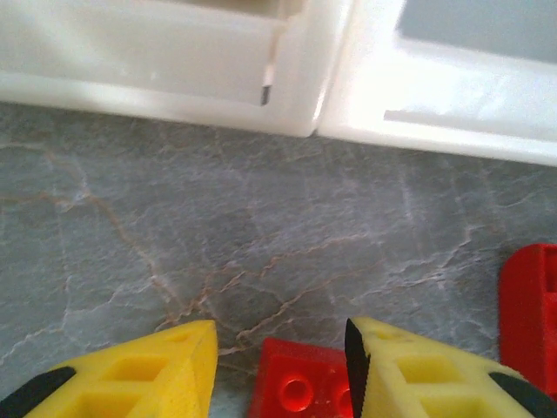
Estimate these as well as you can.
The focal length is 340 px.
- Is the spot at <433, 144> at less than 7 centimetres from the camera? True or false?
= False.
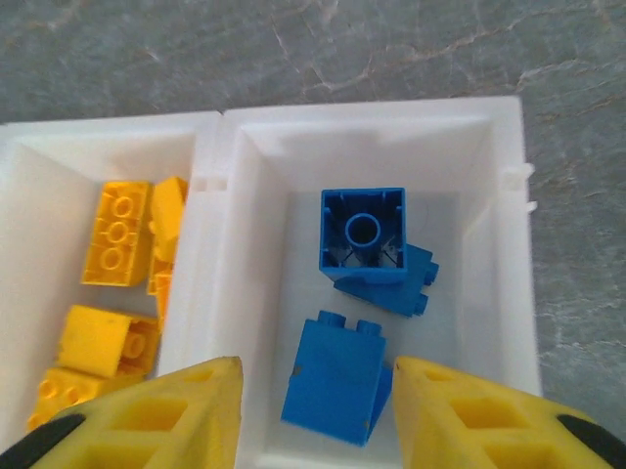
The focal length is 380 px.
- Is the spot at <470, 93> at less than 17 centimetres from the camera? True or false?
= False.
